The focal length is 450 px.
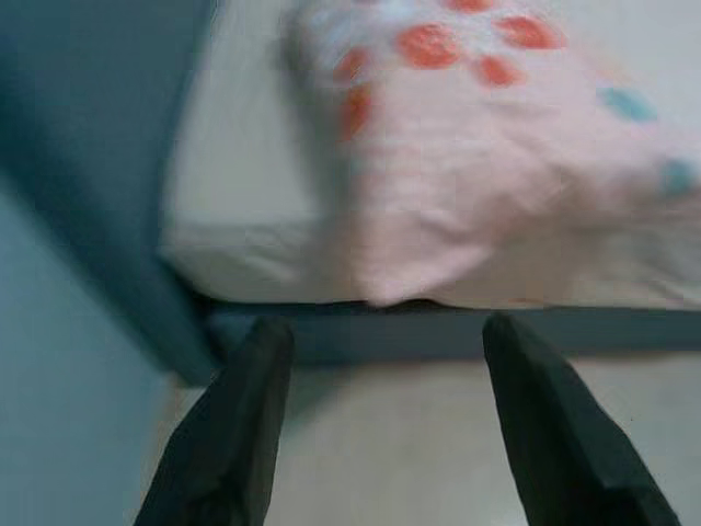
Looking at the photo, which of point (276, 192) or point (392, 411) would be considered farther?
point (392, 411)

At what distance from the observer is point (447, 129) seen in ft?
1.373

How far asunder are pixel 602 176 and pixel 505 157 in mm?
101

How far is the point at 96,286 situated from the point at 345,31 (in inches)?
18.56

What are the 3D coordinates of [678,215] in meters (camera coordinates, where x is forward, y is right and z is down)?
(0.500, 0.371, -0.052)

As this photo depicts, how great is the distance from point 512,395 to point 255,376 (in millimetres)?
51

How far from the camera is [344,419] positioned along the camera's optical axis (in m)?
0.827

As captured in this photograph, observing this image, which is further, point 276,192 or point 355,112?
point 276,192

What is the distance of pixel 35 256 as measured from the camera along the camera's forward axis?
51.1 centimetres

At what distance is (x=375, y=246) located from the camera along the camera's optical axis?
414 millimetres

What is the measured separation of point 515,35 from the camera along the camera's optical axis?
49.0cm

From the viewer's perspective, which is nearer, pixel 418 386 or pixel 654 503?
pixel 654 503

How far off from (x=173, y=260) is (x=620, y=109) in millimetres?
561

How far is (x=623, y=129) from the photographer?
43.4 cm

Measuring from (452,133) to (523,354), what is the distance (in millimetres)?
365

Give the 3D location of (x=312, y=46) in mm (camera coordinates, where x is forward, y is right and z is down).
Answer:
(590, -52, -286)

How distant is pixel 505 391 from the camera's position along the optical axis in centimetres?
9.2

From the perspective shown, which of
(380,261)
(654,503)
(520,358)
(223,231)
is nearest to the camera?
(654,503)

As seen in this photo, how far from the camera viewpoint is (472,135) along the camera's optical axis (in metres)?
0.416

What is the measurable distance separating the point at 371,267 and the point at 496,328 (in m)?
0.314

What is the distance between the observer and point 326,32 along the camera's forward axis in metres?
0.576

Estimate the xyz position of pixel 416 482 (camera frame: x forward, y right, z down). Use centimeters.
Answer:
(75.9, 11.1, 38.0)

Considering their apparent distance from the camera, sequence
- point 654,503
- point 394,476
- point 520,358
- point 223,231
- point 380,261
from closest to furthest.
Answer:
1. point 654,503
2. point 520,358
3. point 380,261
4. point 223,231
5. point 394,476
